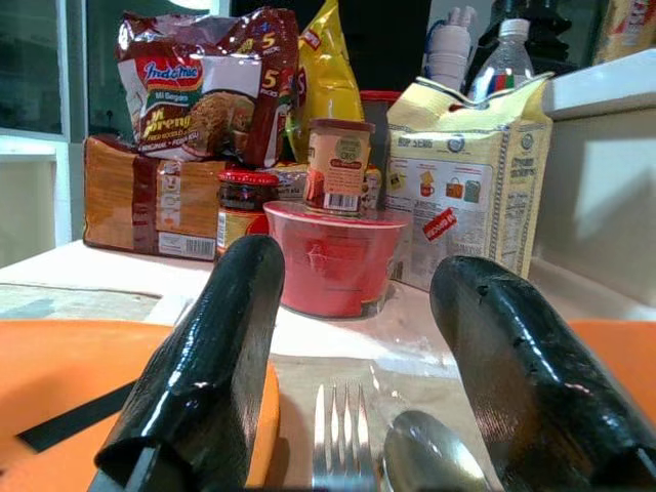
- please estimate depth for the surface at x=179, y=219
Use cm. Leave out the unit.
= 46.7
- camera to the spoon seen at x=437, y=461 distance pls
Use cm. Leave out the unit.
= 17.4
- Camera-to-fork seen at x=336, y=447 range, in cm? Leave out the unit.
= 17.5
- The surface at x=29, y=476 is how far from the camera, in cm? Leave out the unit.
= 15.6
